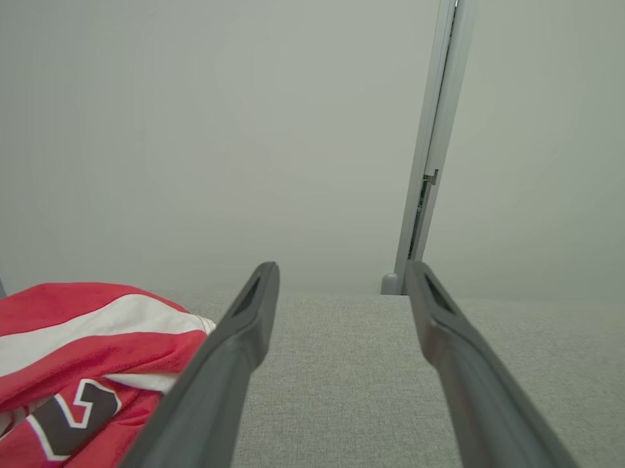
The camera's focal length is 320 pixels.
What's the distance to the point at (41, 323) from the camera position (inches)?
Maybe 9.2 in.
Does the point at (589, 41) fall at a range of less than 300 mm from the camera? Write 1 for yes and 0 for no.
0
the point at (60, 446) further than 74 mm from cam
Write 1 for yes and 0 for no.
1
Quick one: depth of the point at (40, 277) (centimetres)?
76.6 cm.
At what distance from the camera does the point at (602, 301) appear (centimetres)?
Its depth is about 75.8 cm.
